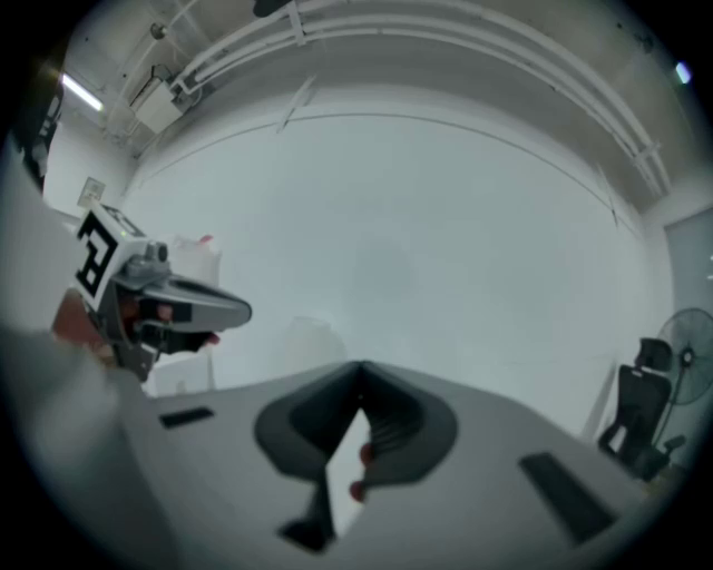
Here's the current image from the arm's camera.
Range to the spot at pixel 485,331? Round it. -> 50cm
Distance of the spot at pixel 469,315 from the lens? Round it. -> 52cm
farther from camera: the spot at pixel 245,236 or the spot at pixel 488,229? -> The spot at pixel 245,236
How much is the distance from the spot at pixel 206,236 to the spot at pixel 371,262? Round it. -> 75cm
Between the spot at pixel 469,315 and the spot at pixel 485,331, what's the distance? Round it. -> 9cm
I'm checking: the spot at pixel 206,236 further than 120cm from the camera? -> Nope
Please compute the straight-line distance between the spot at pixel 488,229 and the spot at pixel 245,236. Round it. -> 102cm
